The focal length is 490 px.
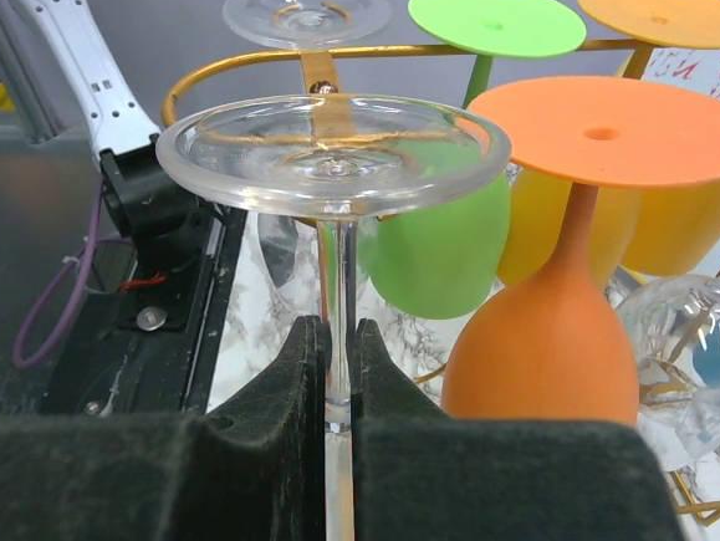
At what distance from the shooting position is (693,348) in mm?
205

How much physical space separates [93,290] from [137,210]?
139 millimetres

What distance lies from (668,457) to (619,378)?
156mm

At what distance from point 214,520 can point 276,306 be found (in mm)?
478

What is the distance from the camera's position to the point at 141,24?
2.108 feet

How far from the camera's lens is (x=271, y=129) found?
12.7cm

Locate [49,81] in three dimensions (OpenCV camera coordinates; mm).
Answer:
(-442, -269, 685)

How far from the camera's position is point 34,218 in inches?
23.74

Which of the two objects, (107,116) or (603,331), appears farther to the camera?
(107,116)

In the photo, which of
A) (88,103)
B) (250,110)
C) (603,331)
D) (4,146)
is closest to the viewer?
(250,110)

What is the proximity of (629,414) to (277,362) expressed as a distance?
0.449ft

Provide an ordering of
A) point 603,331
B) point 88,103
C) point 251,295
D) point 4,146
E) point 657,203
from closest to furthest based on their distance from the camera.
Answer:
point 603,331, point 657,203, point 88,103, point 251,295, point 4,146

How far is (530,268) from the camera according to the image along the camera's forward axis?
301 millimetres

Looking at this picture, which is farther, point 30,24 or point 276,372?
point 30,24

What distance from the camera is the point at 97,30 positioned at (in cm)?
45.6

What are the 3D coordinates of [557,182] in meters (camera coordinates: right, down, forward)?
(0.109, -0.049, 0.267)

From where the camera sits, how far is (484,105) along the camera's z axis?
14.5cm

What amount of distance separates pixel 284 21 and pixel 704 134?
15.0 cm

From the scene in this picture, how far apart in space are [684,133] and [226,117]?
12.2 centimetres

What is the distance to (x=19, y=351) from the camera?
451mm

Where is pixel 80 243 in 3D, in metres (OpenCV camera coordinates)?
(-0.332, -0.033, 0.574)

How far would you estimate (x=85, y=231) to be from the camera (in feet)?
1.928
